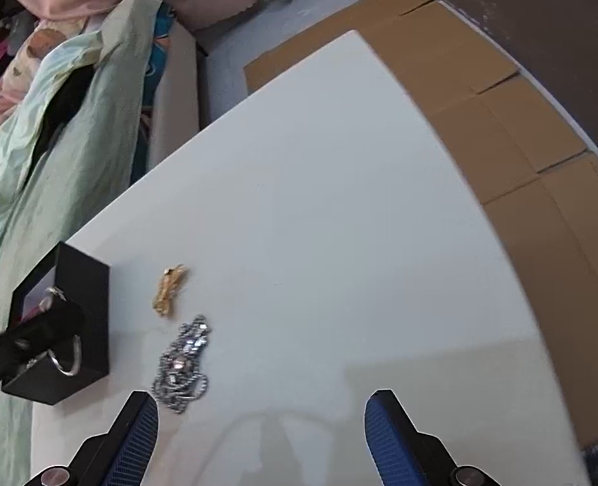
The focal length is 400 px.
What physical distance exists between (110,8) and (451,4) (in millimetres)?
1234

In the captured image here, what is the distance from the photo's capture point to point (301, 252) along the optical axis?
22.9 centimetres

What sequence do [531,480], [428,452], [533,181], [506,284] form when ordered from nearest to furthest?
[428,452]
[531,480]
[506,284]
[533,181]

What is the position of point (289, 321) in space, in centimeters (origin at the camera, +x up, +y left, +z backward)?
(-4.2, 0.5, -21.1)

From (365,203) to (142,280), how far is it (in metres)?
0.19

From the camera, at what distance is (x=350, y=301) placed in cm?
19.6

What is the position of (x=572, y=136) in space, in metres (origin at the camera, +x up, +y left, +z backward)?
(0.215, -0.510, -0.594)

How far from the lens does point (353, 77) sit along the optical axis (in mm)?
275

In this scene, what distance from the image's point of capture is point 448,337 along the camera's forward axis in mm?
160

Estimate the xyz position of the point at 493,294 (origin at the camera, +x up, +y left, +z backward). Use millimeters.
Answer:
(-20, -85, -157)

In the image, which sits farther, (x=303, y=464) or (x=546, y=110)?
(x=546, y=110)

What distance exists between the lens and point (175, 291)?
10.88 inches

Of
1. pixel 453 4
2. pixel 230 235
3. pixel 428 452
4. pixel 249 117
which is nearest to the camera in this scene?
pixel 428 452

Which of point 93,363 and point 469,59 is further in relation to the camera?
point 469,59

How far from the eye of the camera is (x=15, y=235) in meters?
0.61

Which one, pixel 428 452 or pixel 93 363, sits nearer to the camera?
pixel 428 452

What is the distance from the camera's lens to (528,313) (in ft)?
0.47

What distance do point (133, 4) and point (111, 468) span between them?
4.897 ft

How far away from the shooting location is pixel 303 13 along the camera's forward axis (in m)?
1.32

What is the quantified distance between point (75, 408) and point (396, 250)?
29.0 cm

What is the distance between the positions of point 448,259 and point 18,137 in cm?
94.7

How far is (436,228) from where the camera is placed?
0.19 metres

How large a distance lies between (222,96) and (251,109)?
3.560 feet
